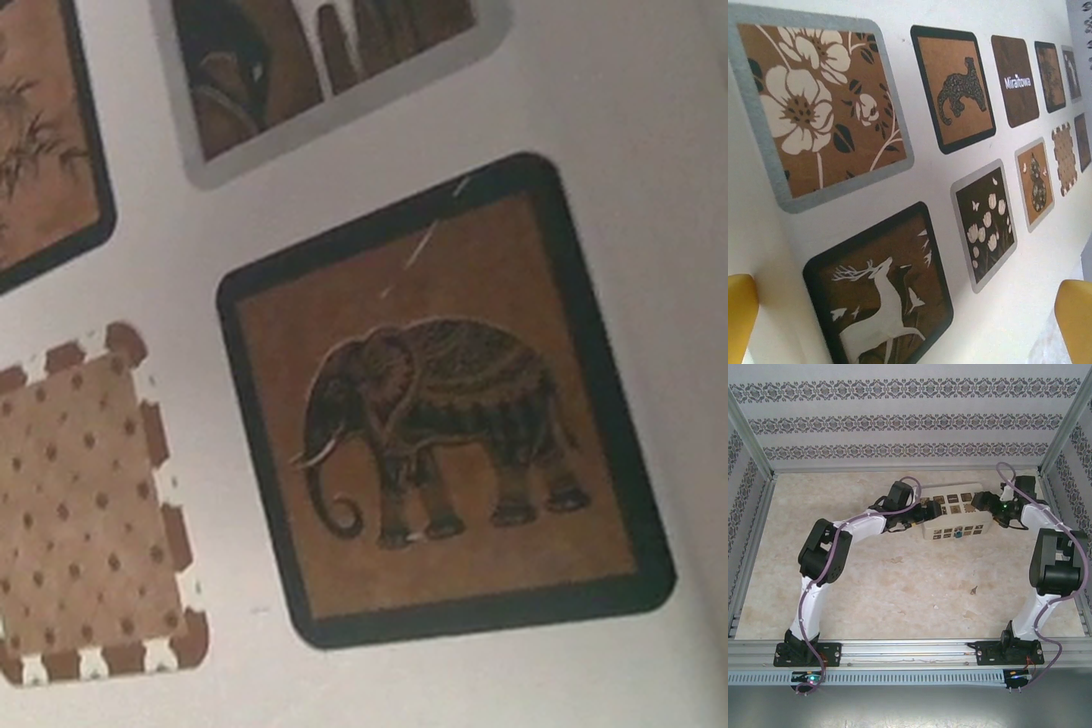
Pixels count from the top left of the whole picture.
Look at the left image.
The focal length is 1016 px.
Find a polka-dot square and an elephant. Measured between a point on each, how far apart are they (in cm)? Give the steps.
Polka-dot square: pixel (78, 500), depth ≈ 13.1 cm
Elephant: pixel (443, 404), depth ≈ 10.0 cm
Offset across the image ≈ 4.5 cm
Depth offset = 13.1 − 10.0 = 3.1 cm
Total distance = √(offset across the image² + depth offset²) = √(4.5² + 3.1²) = 5.5 cm
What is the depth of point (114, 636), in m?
0.13
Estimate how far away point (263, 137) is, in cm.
11.4
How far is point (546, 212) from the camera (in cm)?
9.3
